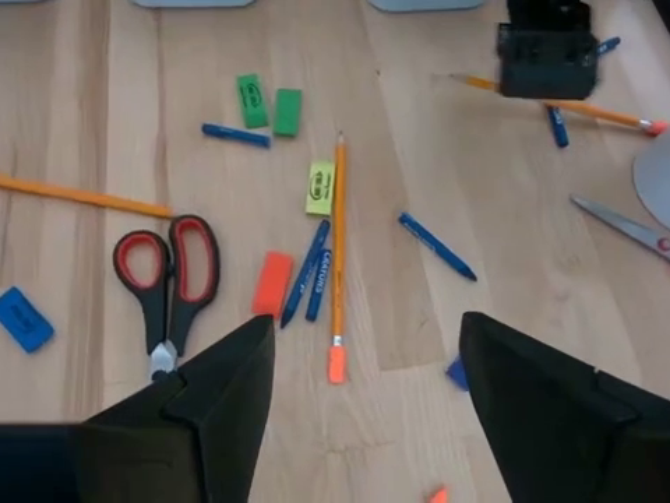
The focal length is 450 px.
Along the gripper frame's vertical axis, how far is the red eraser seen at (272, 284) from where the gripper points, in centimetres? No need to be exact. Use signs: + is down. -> 8
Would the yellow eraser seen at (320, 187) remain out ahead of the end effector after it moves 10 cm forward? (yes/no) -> Yes
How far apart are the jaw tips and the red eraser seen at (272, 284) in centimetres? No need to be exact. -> 22
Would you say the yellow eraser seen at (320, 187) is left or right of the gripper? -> left
